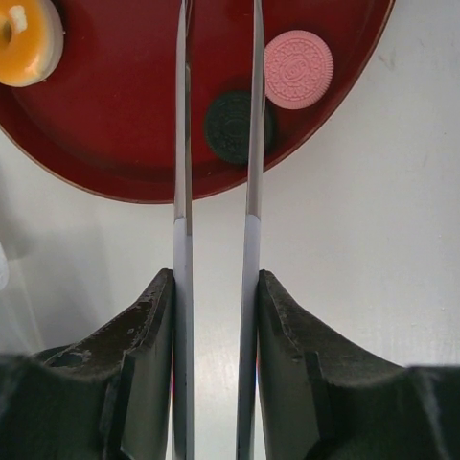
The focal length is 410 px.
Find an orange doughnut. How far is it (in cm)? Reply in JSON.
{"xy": [14, 31], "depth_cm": 26.2}
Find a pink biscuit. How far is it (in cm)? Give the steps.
Position in the image: (296, 52)
Endpoints: (299, 31), (299, 108)
Size in pixels = 108 - 31 = 77 px
True size ≈ 4.4 cm
Distance = focal length × true size / size in pixels = 410 × 4.4 / 77 = 23.4 cm
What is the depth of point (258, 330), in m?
0.12
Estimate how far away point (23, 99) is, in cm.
30.8
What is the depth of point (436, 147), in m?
0.24
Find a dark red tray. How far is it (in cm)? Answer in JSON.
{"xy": [88, 120], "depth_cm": 29.8}
